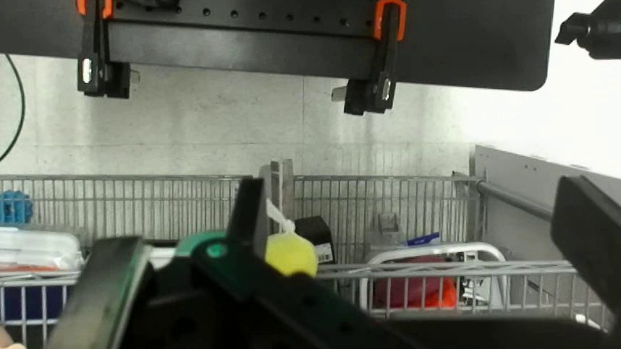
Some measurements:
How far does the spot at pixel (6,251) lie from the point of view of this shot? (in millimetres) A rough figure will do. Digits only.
918
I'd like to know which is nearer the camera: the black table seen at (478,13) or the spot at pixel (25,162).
black table seen at (478,13)
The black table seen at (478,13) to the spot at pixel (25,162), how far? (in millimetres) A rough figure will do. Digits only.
1059
